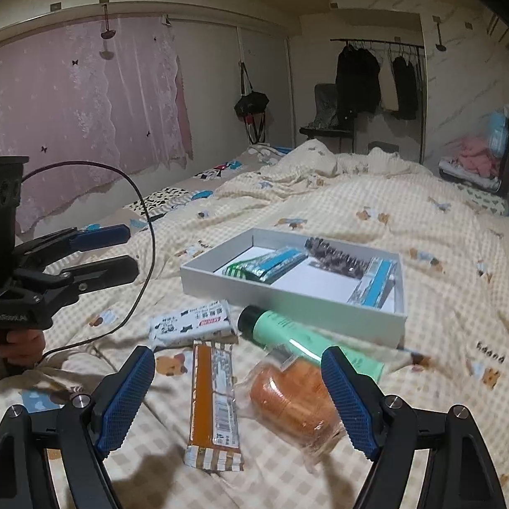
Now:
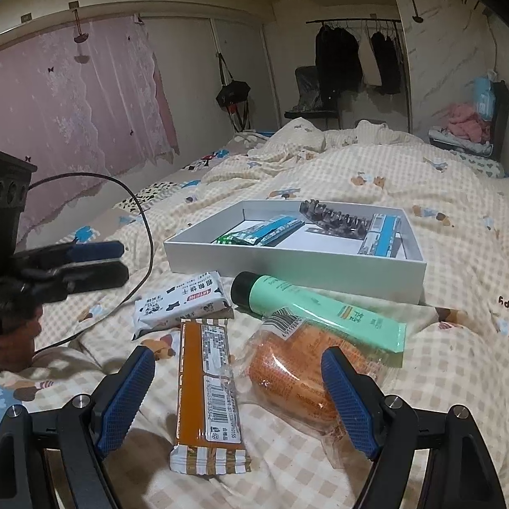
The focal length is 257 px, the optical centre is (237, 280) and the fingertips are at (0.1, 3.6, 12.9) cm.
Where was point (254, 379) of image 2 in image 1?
[254, 399]
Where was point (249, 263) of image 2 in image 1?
[256, 297]
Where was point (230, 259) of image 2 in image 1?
[239, 291]
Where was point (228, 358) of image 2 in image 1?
[231, 379]
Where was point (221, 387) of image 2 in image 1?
[226, 403]
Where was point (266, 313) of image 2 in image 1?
[267, 345]
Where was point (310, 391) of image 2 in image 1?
[297, 413]
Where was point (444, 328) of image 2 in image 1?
[416, 371]
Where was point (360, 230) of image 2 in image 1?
[357, 271]
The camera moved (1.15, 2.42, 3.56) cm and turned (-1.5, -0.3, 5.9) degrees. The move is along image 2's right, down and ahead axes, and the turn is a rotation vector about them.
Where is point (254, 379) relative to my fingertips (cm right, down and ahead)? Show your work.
Match in image 1: (254, 399)
Lens distortion: too large to triangulate
Estimated depth ≈ 14.1 cm
Right of the camera ≈ 1.0 cm
Down from the camera ≈ 5.7 cm
Offset = (right, down, depth) − fingertips = (1.0, 5.7, 14.1) − (0.1, 3.6, 12.9) = (0.9, 2.1, 1.2) cm
Is that point where the fingertips would close? no
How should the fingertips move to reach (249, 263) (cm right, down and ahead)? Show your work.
Match in image 1: (256, 297)
Lens distortion: small
Corrected for the turn = (256, 297) rotated by (1.5, 0.3, -5.9) degrees = (259, 288)
Shift in y = 288 − 263 = 25 px
Pixels from centre = 288 − 280 = 8 px
Depth = (focal length × move down − pixels from centre × move ahead) / shift = (257 × 2.42 − 8 × 3.56) / 25 = (621.94 − 28.48) / 25 = 593.46 / 25 = 23.7 cm
Right of the camera = (x − centre x) × depth / focal length = (249 − 237) × 23.7 / 257 = 1.1 cm
Down from the camera = (y − centre y) × depth / focal length = (263 − 280) × 23.7 / 257 = -1.6 cm
Offset = (right, down, depth) − fingertips = (1.1, -1.6, 23.7) − (0.1, 3.6, 12.9) = (1.0, -5.2, 10.8) cm
Is that point where the fingertips would close? no
